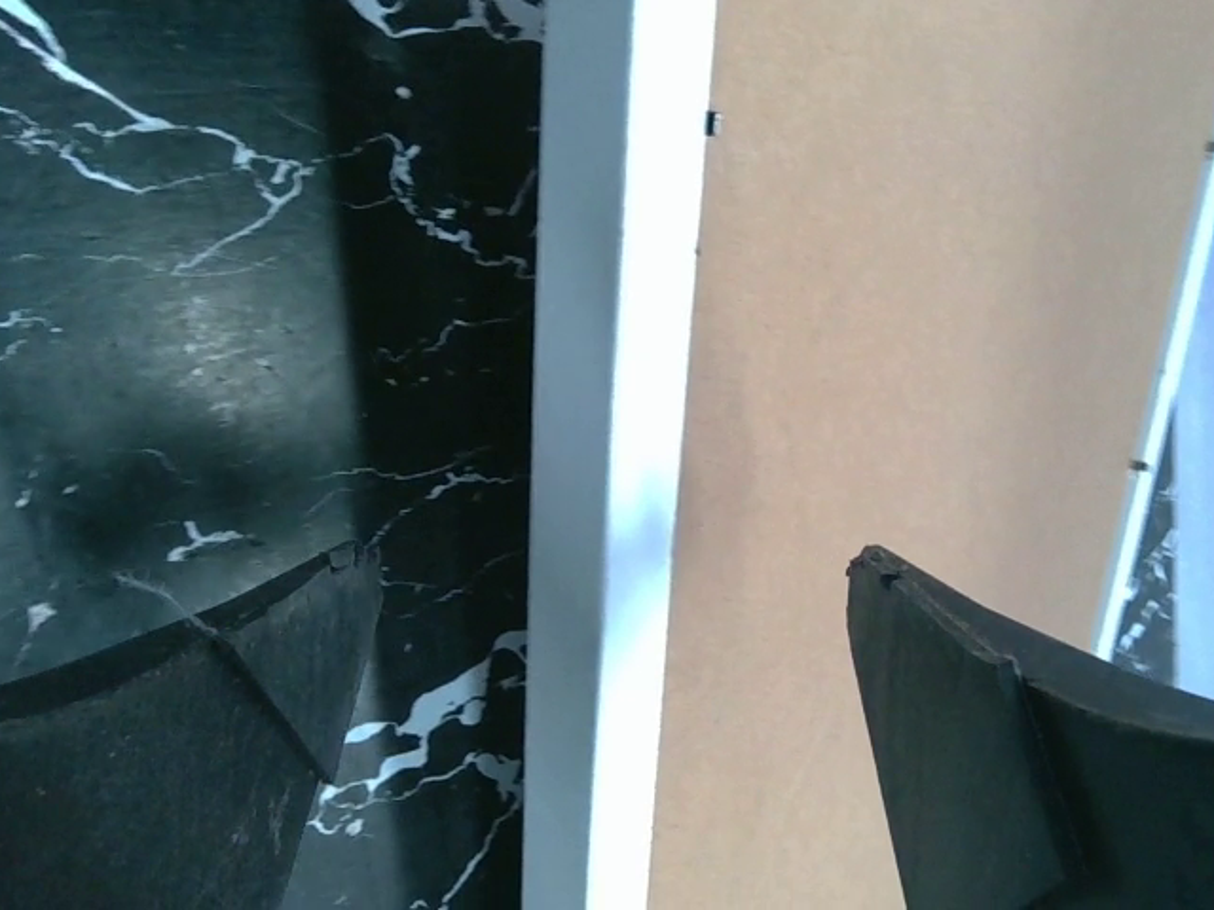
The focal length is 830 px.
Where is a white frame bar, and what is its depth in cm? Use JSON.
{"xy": [625, 46], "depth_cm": 13.2}
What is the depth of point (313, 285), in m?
0.20
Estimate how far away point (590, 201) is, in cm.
14.4
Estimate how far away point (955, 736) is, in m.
0.10
